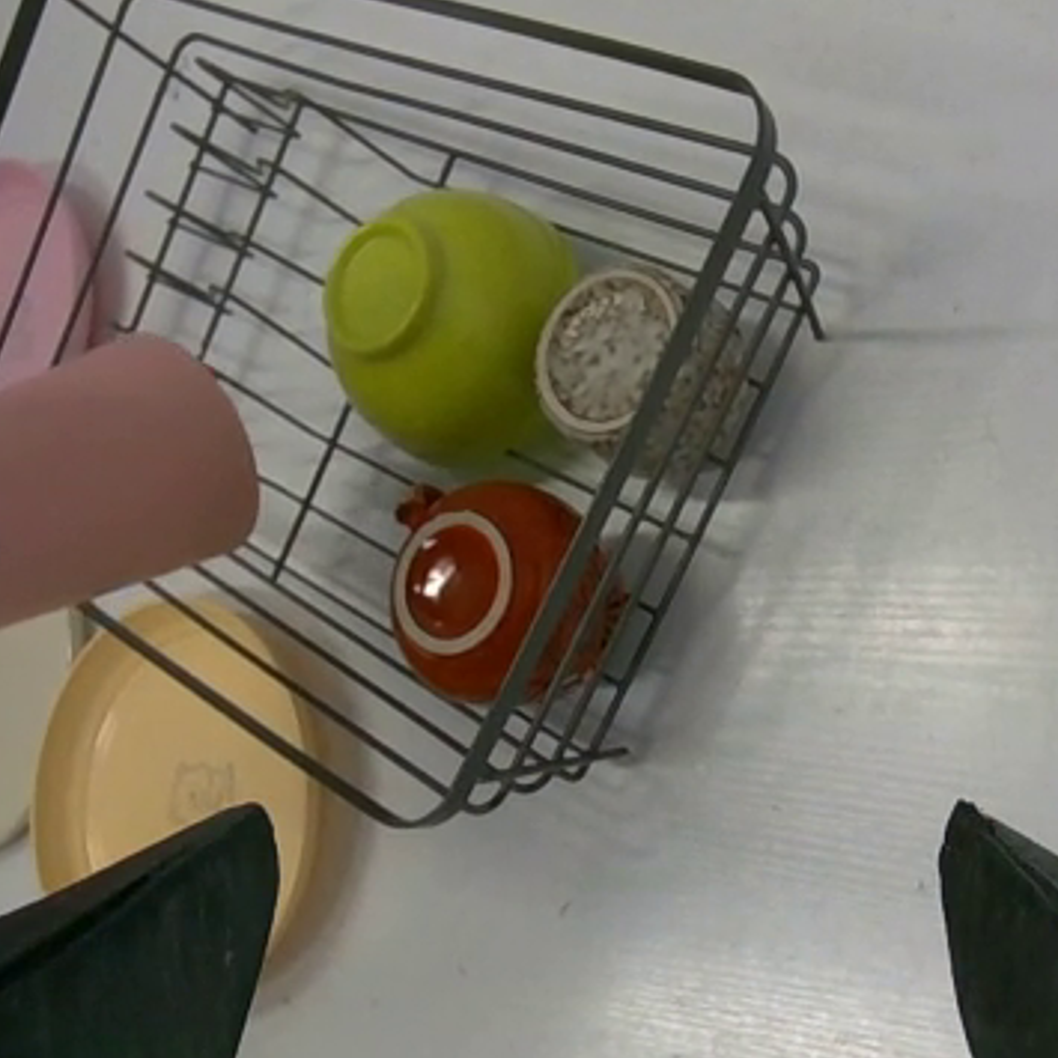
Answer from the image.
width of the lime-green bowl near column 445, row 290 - 9 centimetres.
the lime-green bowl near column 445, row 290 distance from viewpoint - 43 centimetres.
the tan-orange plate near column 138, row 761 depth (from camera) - 60 centimetres.
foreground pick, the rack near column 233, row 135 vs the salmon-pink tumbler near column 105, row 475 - The salmon-pink tumbler.
